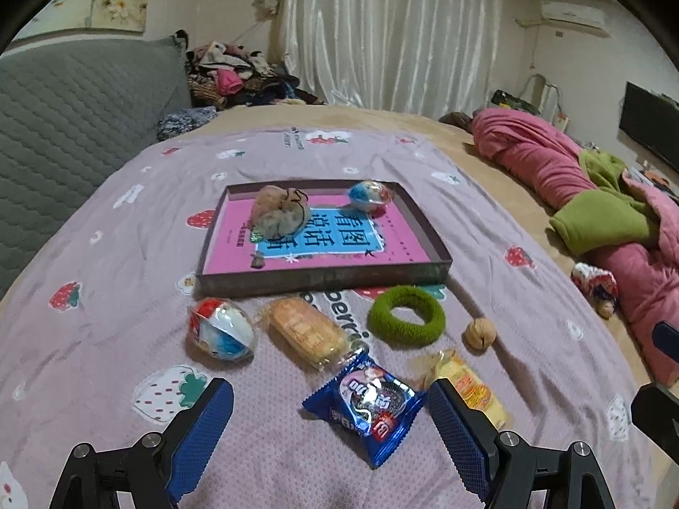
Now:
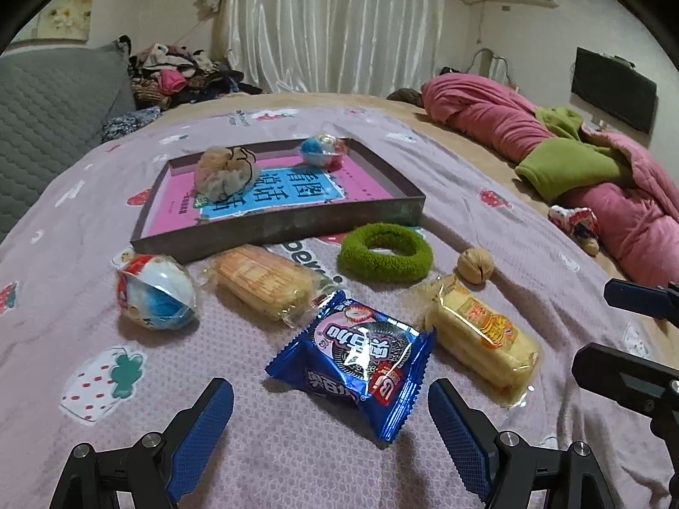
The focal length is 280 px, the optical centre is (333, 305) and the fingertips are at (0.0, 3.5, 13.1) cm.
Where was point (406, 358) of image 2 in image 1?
[401, 411]
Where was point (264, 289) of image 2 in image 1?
[308, 342]
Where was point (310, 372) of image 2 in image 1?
[333, 410]
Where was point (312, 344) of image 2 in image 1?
[337, 393]
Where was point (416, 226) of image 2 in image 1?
[441, 284]
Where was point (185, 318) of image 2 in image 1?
[245, 355]
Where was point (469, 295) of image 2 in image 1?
[462, 366]
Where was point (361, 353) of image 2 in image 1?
[370, 403]
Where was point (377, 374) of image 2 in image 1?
[378, 419]
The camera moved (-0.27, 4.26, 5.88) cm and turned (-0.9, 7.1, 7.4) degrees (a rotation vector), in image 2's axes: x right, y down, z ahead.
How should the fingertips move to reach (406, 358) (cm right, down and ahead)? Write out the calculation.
In image 1: (401, 411)
Lens distortion: too large to triangulate
Depth by eye ≈ 13.8 cm
Right of the camera ≈ 3.8 cm
Down from the camera ≈ 2.7 cm
Offset = (right, down, depth) − fingertips = (3.8, 2.7, 13.8) − (0.0, 3.5, 13.1) = (3.8, -0.8, 0.7) cm
Between the fingers? maybe
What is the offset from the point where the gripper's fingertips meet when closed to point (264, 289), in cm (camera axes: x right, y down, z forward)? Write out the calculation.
In image 1: (308, 342)
Lens distortion: small
With the camera's turn undone = (308, 342) rotated by (0.9, -7.1, -7.4) degrees = (277, 343)
Disparity in y = 343 − 289 = 54 px
Pixels from centre = 343 − 305 = 38 px
Depth = (focal length × move down − pixels from centre × move ahead) / disparity = (280 × 4.26 − 38 × 5.88) / 54 = (1192.8 − 223.44) / 54 = 969.36 / 54 = 18.0 cm
Right of the camera = (x − centre x) × depth / focal length = (264 − 333) × 18.0 / 280 = -4.4 cm
Down from the camera = (y − centre y) × depth / focal length = (289 − 305) × 18.0 / 280 = -1.0 cm
Offset = (right, down, depth) − fingertips = (-4.4, -1.0, 18.0) − (0.0, 3.5, 13.1) = (-4.4, -4.5, 4.9) cm
Between the fingers? no
